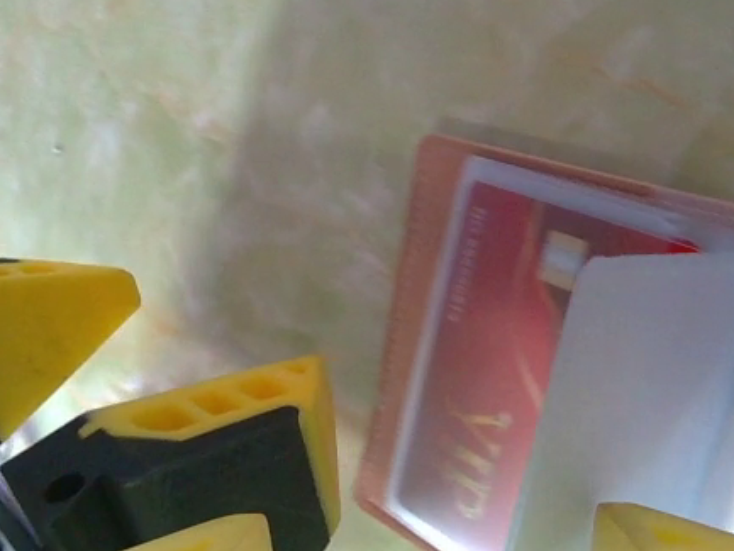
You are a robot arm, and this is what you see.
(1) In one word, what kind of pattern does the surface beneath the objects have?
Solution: Marbled
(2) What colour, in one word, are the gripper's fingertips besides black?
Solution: Yellow
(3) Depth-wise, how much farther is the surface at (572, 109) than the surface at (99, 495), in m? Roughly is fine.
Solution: 0.03
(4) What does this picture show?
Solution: Yellow and black gripper fingers are near a brownish card holder with a red VIP card in it, on a pale marbled surface.
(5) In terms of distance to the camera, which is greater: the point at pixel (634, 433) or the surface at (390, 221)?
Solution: surface at (390, 221)
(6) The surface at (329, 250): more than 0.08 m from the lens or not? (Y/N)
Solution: Y
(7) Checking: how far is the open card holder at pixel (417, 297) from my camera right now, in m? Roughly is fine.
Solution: 0.17
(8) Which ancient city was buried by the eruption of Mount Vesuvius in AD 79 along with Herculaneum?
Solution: Pompeii
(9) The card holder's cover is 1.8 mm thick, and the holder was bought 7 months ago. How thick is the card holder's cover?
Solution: 1.8 mm
